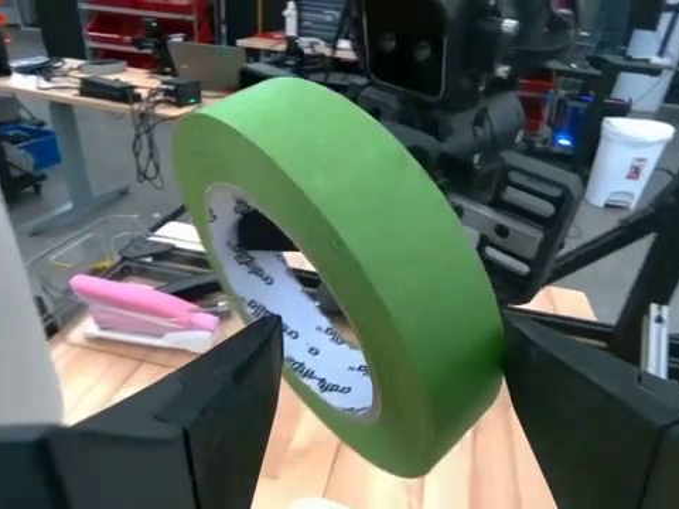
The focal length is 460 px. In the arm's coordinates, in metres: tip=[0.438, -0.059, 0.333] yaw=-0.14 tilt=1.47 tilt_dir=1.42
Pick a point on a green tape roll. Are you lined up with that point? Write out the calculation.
Green tape roll: pixel (285, 153)
Spot straight below the gripper: (395, 338)
Error right in the image ≈ -0.028 m
Error up in the image ≈ 0.000 m
Image right, in the arm's axes = (cos(yaw), sin(yaw)) = (cos(-0.14), sin(-0.14)) = (0.990, -0.140)
Image up, in the arm's axes = (-sin(yaw), cos(yaw)) = (0.140, 0.990)
Move = error right × image right + error up × image up = -0.028 × (0.990, -0.140) + 0.000 × (0.140, 0.990) = (-0.028, 0.004) m
Target = tip + move = (0.438, -0.059) + (-0.028, 0.004) = (0.410, -0.055) m
Distance to move = √((-0.028)² + 0.004²) = 0.028 m
Lined up (within 0.02 m)? 0.028 ≥ 0.02, so no
